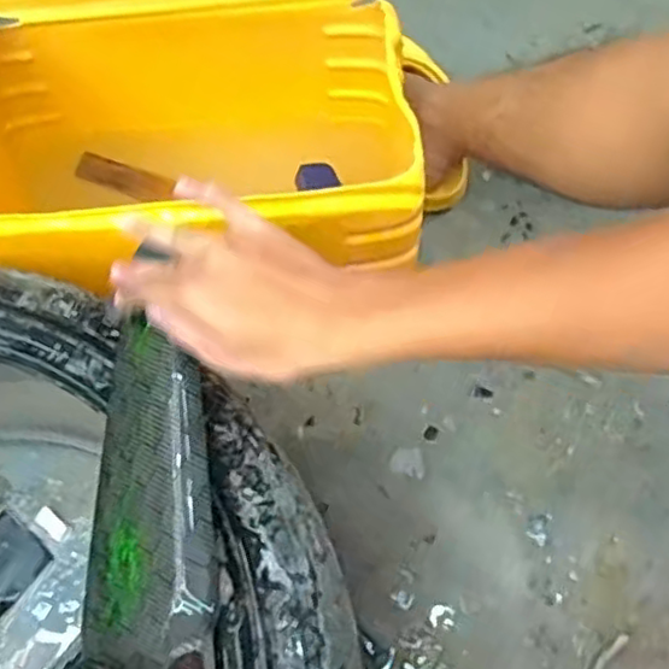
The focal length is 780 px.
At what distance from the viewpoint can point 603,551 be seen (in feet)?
2.214

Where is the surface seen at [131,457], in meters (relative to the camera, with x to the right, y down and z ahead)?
(-0.118, 0.071, 0.458)

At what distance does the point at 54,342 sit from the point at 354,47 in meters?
0.391

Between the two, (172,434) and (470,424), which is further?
(470,424)

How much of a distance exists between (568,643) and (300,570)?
0.300m

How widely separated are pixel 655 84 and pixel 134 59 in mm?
463

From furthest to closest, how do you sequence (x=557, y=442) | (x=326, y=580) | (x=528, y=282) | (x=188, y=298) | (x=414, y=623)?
(x=557, y=442), (x=414, y=623), (x=326, y=580), (x=188, y=298), (x=528, y=282)

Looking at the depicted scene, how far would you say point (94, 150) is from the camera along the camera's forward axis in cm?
79.3

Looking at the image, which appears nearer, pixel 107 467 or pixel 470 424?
pixel 107 467

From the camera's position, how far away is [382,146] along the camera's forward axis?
32.10 inches

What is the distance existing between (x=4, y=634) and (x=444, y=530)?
0.375 meters

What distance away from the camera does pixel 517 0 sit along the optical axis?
37.16 inches

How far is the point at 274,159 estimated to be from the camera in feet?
2.739

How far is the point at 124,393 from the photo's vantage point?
0.473 meters

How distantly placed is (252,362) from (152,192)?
1.287ft

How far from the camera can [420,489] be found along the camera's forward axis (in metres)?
0.704

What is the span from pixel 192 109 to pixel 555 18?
1.532 ft

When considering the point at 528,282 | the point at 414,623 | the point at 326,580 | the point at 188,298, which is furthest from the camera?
the point at 414,623

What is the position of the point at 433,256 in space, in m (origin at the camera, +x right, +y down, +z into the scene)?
(0.103, -0.082, 0.819)

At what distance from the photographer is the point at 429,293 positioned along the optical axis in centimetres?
39.0

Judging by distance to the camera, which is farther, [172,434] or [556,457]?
[556,457]

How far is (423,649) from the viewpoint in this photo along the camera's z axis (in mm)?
644

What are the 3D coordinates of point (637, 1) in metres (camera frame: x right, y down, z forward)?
(0.367, -0.404, 0.944)
